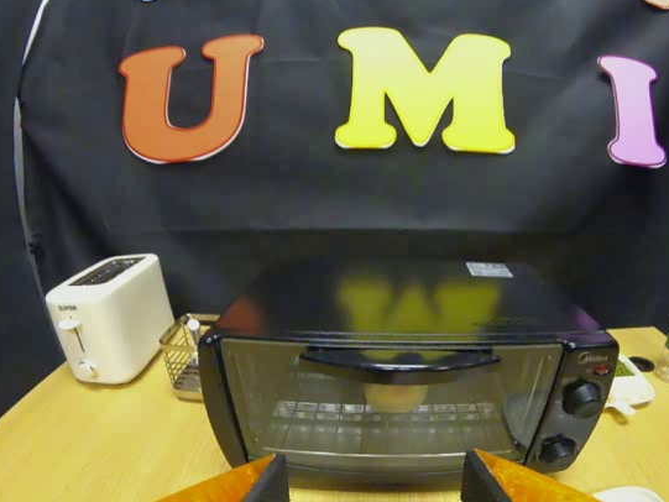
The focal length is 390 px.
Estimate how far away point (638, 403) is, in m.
0.420
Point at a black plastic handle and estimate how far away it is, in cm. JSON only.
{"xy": [413, 366], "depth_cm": 24.8}
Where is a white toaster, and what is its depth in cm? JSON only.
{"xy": [110, 313], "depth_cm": 43.9}
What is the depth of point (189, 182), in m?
0.667
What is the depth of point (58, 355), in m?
0.742
